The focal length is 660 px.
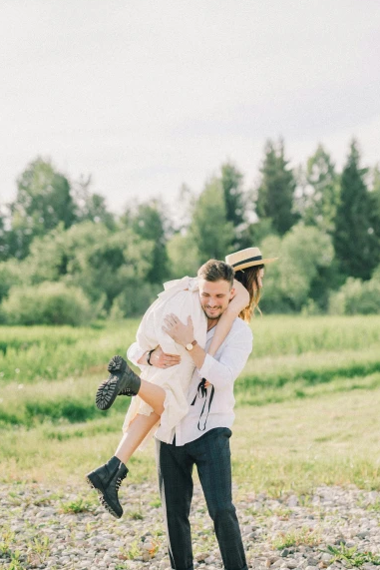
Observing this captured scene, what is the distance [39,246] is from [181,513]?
3673 cm

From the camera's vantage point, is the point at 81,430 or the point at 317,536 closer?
the point at 317,536

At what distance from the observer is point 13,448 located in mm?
10181

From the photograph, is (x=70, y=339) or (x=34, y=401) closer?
(x=34, y=401)

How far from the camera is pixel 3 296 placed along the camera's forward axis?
33.6 metres

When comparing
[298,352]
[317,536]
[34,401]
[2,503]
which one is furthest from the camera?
[298,352]

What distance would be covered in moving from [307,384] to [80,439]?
7.16 metres

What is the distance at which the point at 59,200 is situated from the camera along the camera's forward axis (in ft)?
172

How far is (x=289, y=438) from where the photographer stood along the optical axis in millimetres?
10999

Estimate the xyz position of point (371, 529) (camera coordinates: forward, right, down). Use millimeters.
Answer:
(6337, 1774, 2388)

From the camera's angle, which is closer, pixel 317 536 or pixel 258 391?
pixel 317 536

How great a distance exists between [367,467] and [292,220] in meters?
47.3

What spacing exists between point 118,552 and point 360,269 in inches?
1834

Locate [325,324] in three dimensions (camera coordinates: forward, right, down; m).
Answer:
(24.37, 5.03, 1.48)

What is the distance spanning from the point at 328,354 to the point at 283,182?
3729cm

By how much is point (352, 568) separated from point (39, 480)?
4.50m

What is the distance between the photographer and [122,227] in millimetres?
50735

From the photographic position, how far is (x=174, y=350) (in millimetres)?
4530

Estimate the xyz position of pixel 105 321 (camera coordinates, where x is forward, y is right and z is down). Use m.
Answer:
(33.89, -4.35, 1.90)

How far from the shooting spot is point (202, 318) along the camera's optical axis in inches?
178

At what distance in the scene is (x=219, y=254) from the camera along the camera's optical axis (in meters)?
50.7

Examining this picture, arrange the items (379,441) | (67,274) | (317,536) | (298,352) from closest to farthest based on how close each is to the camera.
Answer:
(317,536) < (379,441) < (298,352) < (67,274)

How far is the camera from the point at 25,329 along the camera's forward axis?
25.2 m
